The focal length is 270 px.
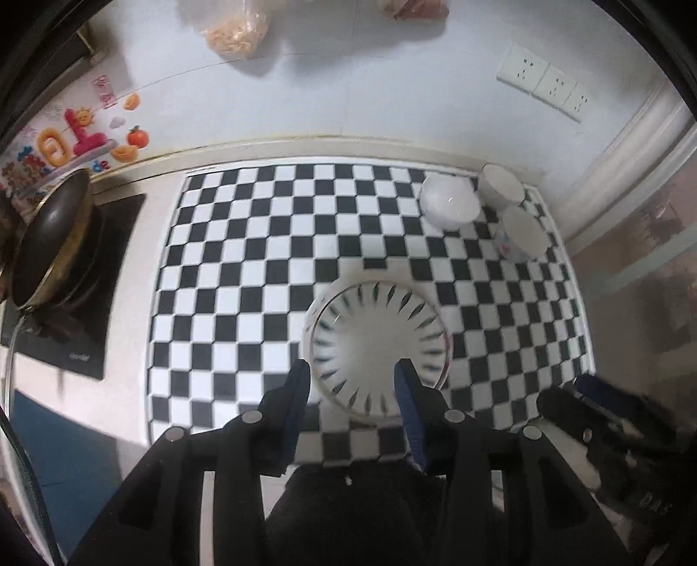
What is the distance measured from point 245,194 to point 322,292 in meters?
0.236

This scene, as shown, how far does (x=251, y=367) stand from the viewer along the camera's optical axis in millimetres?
333

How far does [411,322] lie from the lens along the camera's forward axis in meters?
0.350

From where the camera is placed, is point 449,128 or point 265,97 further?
point 449,128

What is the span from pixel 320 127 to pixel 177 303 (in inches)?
15.59

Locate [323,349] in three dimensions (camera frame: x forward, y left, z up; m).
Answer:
(0.320, 0.031, -0.065)

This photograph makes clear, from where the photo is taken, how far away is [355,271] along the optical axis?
0.397 metres

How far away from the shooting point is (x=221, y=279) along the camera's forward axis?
14.66 inches

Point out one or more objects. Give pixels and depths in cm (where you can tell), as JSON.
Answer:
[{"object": "black cooktop", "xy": [82, 330]}, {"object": "dark frying pan", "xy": [47, 243]}, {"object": "black-and-white checkered mat", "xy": [244, 270], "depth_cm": 38.1}]

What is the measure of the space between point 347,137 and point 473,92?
0.260 meters

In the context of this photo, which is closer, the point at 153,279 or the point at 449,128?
the point at 153,279

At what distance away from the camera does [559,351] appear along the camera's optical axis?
15.27 inches

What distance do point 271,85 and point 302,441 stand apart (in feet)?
1.767

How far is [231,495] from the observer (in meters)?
0.046

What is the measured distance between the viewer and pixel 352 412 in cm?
29.7

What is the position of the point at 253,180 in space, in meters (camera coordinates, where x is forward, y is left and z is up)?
(0.444, 0.178, 0.216)

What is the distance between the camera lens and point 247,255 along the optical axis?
39.0 cm
